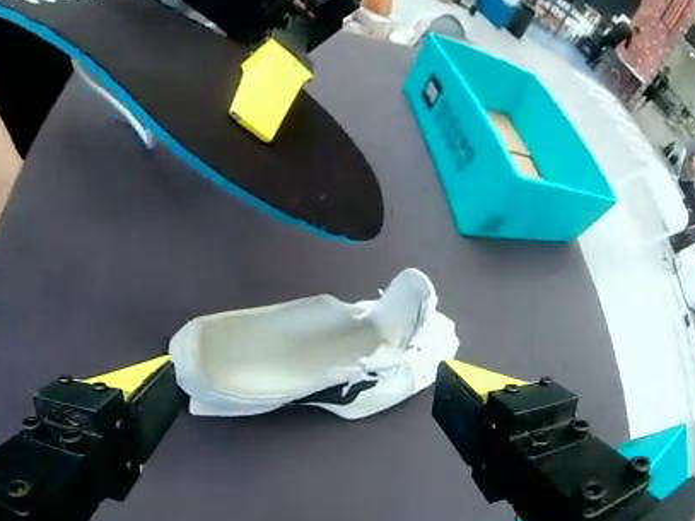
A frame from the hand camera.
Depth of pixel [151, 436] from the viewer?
0.084 m.
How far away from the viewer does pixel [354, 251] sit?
0.446 m.
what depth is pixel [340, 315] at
0.287 m.
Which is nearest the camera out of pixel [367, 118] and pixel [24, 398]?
Pixel [24, 398].
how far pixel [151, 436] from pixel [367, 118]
0.592 m.
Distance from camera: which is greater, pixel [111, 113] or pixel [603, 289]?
Pixel [603, 289].
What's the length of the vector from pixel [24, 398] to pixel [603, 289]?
1.008 m.
